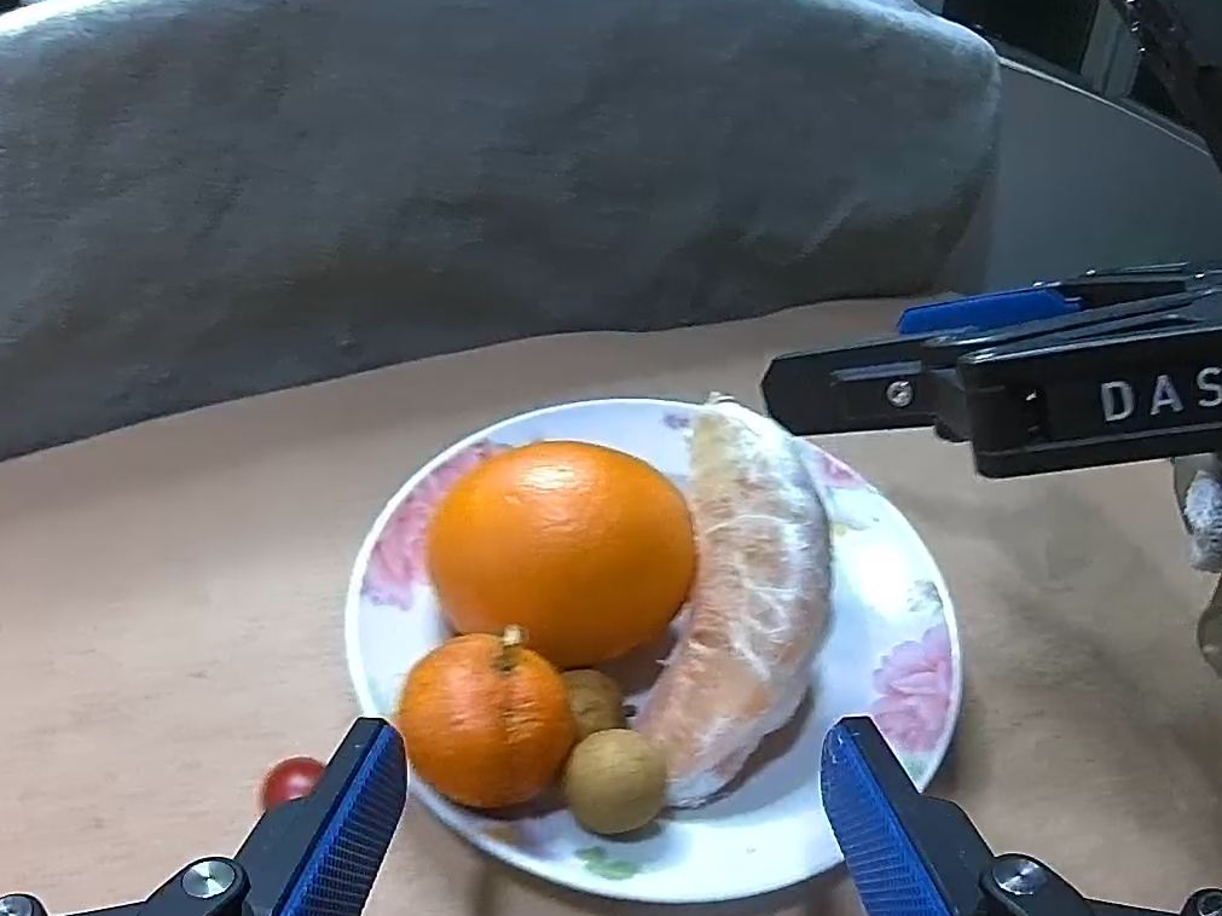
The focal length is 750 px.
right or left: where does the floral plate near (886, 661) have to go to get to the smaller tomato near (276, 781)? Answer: left
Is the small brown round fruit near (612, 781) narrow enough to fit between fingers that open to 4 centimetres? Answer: yes
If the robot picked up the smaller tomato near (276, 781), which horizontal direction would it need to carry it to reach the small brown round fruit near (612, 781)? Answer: right
